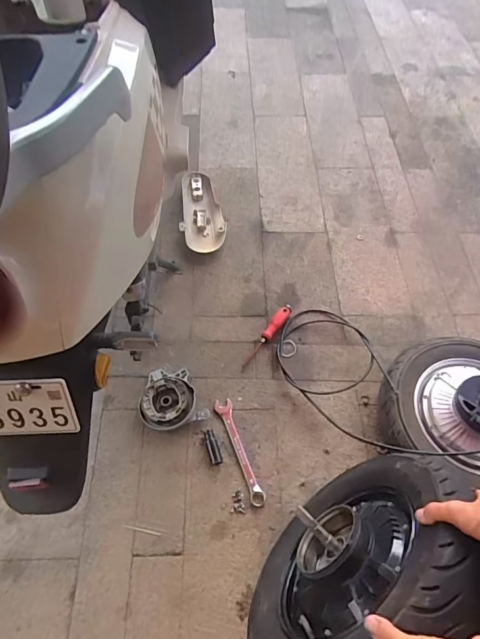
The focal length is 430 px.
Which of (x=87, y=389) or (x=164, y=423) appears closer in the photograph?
(x=87, y=389)

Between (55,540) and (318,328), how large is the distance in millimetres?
740

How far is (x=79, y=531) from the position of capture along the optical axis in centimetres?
83.6

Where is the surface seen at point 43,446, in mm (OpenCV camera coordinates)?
(-265, 171, 576)

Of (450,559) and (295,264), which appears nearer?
(450,559)

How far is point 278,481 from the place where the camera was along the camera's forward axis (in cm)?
89.4

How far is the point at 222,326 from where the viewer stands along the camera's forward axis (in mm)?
1083

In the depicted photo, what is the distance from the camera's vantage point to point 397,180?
4.440 ft

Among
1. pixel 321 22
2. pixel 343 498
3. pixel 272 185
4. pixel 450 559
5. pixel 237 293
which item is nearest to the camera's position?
pixel 450 559

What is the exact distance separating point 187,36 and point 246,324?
0.689 meters

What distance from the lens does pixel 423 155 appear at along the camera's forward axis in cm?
141.9

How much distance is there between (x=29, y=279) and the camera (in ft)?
1.515

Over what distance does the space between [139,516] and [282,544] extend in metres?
0.290

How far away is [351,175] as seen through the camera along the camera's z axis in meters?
1.360

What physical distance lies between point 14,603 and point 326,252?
1054mm

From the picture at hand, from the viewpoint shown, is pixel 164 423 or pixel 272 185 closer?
pixel 164 423

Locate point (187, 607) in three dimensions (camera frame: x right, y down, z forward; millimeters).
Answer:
(-95, 525, 775)

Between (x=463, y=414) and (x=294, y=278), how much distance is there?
1.716 feet

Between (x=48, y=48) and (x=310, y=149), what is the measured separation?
1.040 meters

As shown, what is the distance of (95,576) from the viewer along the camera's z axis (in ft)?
2.620

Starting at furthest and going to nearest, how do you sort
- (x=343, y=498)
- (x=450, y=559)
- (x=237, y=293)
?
(x=237, y=293), (x=343, y=498), (x=450, y=559)

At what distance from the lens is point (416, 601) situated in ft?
1.561

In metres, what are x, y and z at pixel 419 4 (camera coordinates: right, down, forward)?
(0.764, -1.345, 1.838)
